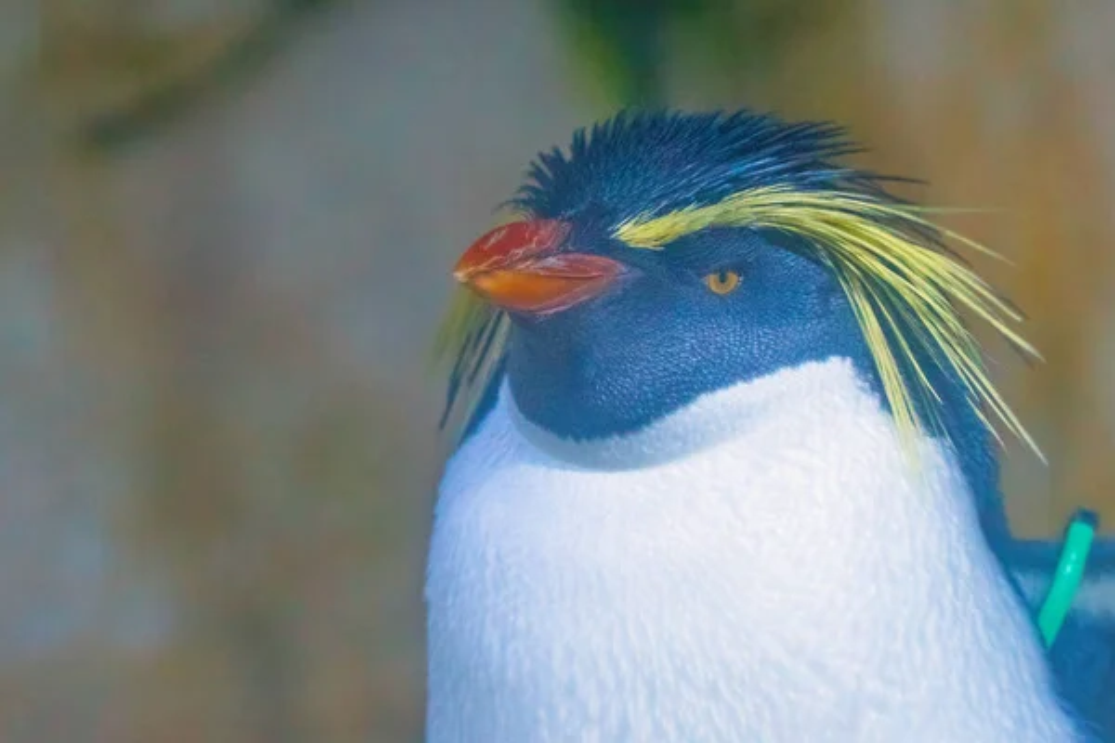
Tell me the width of the green object at pixel (1067, 576) in the real world.
Answer:
Probably around 0.008 meters.
How far back from the lens is the green object at pixel (1067, 576)?
Answer:
It's about 0.502 meters away.
